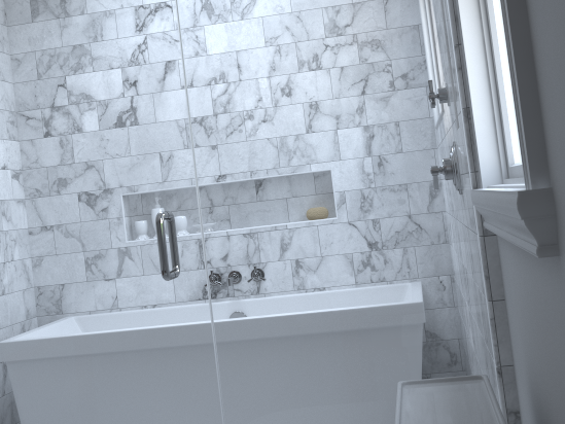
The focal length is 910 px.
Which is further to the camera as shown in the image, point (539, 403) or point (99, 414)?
point (99, 414)

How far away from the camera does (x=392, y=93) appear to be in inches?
274

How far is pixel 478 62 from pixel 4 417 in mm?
4610

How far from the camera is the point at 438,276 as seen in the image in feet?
21.4

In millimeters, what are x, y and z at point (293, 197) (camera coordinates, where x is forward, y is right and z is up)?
(6655, 82, 110)

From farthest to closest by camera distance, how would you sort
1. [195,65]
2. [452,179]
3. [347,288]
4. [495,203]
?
[195,65], [347,288], [452,179], [495,203]

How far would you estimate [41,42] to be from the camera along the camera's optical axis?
7.16 metres

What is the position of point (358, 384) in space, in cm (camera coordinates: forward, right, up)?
(549, 45, -102)

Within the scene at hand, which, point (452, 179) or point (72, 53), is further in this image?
point (72, 53)

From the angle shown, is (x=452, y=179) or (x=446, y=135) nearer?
(x=452, y=179)

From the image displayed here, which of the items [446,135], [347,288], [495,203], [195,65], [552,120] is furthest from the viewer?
[195,65]

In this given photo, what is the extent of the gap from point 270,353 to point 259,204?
147 centimetres

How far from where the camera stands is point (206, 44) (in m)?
7.03

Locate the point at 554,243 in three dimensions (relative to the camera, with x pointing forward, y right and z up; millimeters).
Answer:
(1297, 381, -43)

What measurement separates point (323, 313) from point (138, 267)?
1.52m

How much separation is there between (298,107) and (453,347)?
2.06m

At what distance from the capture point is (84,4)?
7.24 metres

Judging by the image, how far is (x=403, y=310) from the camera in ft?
18.6

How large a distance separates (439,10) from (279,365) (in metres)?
2.39

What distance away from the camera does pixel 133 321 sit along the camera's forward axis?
6.22m

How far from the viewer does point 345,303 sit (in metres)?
6.29

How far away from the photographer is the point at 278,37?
7.06 m

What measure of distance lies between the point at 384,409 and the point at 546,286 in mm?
4170
